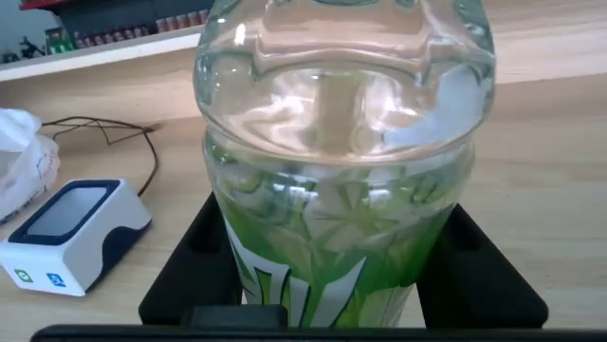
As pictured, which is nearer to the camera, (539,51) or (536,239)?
(536,239)

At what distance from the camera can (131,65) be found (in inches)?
25.86

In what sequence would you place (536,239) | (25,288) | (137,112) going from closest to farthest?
(536,239) < (25,288) < (137,112)

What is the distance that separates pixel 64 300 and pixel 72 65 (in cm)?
45.3

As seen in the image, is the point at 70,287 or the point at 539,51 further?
the point at 539,51

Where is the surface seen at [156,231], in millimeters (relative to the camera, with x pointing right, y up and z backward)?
(-178, -76, -383)

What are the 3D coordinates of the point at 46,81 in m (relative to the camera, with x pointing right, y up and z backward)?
(-0.596, 0.207, -0.725)

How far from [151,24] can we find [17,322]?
2.113 m

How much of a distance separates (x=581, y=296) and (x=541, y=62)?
392mm

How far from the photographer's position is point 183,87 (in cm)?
66.4

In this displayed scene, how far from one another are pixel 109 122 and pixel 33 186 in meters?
0.301

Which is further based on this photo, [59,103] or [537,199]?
[59,103]

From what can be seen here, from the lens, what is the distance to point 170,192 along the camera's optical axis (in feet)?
1.478

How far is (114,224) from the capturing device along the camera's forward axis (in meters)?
0.339

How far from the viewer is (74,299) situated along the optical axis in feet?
1.037

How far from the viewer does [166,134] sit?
2.105ft

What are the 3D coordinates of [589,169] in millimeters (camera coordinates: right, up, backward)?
(302, 0, -325)

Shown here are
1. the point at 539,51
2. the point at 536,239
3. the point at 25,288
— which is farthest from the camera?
the point at 539,51

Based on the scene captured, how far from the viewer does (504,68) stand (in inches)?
19.33

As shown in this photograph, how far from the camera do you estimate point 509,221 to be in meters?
0.291

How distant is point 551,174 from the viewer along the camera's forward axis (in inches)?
12.93

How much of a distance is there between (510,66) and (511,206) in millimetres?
295

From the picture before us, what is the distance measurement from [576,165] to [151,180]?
555 mm
